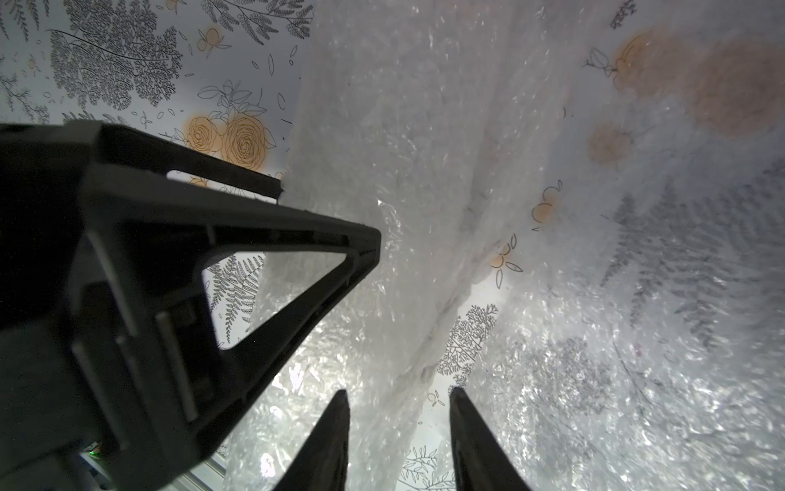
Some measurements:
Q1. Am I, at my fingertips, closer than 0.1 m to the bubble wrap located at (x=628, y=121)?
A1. No.

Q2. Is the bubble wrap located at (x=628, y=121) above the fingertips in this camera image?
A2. Yes.

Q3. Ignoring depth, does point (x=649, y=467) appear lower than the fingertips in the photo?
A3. Yes.

